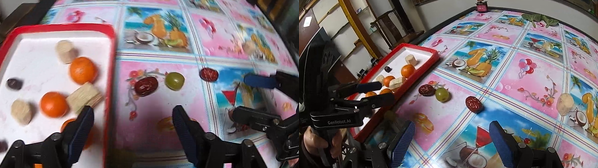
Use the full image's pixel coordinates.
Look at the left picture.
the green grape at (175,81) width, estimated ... 2.7 centimetres
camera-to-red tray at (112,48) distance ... 19.4 centimetres
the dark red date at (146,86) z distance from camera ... 17.7 centimetres
